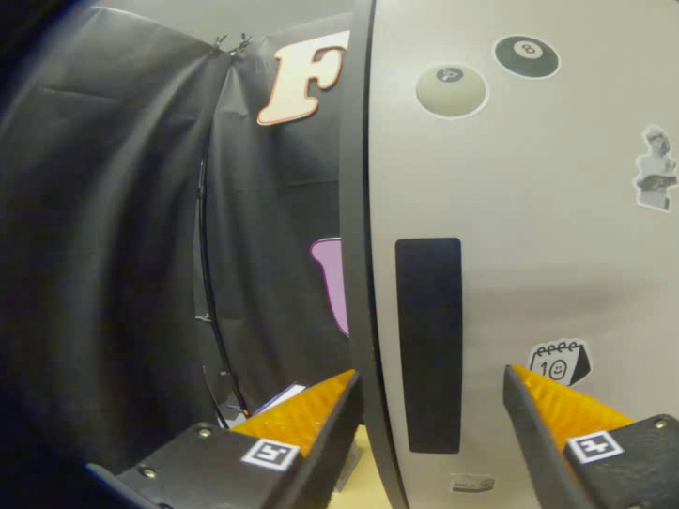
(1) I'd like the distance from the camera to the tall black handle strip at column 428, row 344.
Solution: It's 0.167 m away.
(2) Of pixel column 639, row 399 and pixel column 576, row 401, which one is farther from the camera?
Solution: Pixel column 639, row 399 lies farther out.
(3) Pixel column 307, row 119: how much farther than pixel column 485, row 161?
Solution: Pixel column 307, row 119 is 0.547 m farther back.
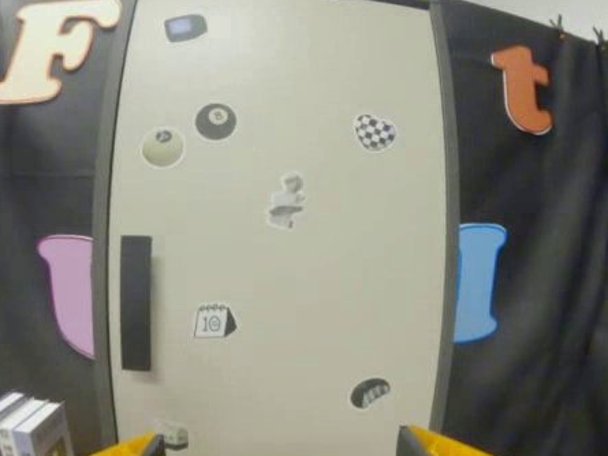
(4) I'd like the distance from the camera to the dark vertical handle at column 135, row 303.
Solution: It's 0.392 m away.
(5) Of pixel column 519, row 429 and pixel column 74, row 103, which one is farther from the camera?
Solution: Pixel column 519, row 429 lies farther out.
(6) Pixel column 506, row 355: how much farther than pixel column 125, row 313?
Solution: Pixel column 506, row 355 is 0.636 m farther back.
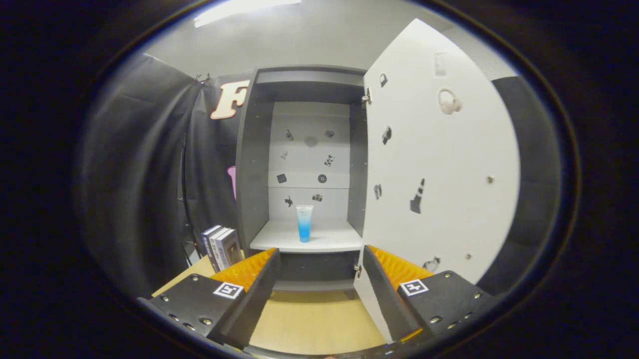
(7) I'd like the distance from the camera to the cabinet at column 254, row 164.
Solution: It's 0.504 m away.
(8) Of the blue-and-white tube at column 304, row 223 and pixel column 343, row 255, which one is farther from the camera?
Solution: Pixel column 343, row 255 lies farther out.
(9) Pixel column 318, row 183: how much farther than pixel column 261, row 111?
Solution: Pixel column 318, row 183 is 0.191 m farther back.
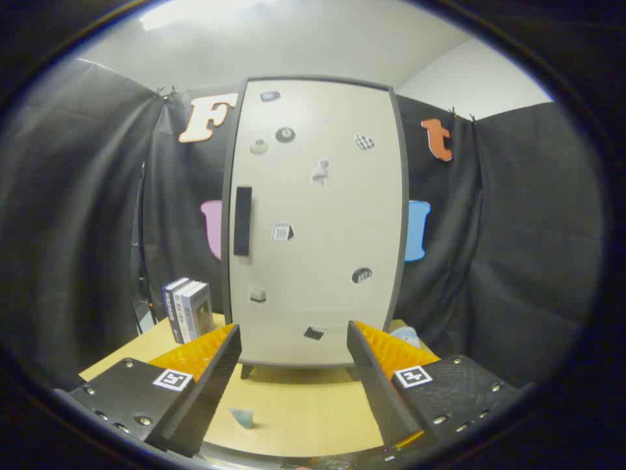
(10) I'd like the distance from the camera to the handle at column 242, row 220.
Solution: It's 0.381 m away.
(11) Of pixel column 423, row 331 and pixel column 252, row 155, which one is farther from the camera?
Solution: Pixel column 423, row 331 lies farther out.
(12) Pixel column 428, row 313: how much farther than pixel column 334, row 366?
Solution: Pixel column 428, row 313 is 0.547 m farther back.
